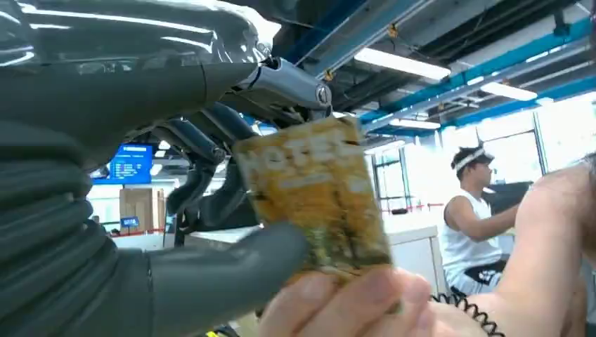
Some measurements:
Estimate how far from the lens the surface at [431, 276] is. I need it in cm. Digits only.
42.4
